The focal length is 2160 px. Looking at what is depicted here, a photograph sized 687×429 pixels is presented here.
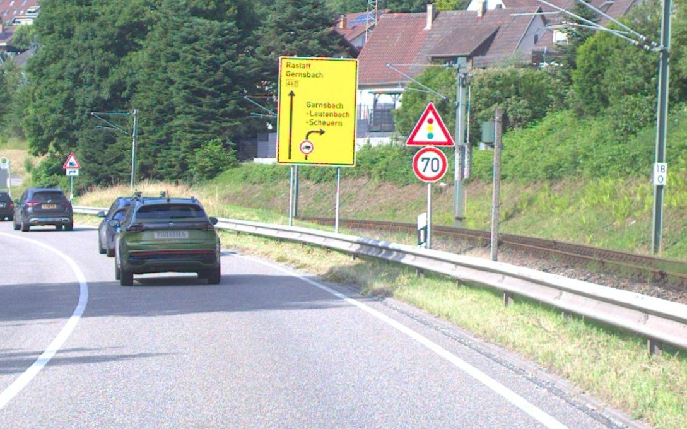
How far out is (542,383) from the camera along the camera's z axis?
633 inches

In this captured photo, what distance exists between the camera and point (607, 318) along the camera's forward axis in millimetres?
19117

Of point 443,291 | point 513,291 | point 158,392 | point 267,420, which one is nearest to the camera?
point 267,420

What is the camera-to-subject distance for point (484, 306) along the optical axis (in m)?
23.9

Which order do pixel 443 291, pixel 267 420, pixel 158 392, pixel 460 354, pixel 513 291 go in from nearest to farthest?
pixel 267 420 → pixel 158 392 → pixel 460 354 → pixel 513 291 → pixel 443 291

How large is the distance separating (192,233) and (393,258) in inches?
133

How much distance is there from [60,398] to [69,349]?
474 cm

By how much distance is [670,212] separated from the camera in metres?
69.5

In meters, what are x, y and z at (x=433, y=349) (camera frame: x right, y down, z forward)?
(0.81, 1.21, 19.64)

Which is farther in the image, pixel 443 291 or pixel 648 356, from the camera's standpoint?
pixel 443 291

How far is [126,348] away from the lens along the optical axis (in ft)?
66.1

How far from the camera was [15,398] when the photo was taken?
50.6 ft

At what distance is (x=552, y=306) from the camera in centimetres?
2133

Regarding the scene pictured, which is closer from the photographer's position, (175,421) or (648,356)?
(175,421)

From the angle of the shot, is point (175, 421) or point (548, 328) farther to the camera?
point (548, 328)

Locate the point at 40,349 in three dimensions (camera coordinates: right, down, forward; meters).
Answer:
(-2.84, 1.25, 20.19)

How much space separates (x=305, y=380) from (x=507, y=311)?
554cm

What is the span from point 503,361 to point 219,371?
2.42m

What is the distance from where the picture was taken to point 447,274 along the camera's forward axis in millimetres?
30052

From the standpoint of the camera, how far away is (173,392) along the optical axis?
15917 millimetres

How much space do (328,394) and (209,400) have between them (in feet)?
2.93

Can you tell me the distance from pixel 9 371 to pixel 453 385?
394 cm

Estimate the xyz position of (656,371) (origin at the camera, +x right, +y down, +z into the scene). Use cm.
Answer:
(216, 108, 1497)
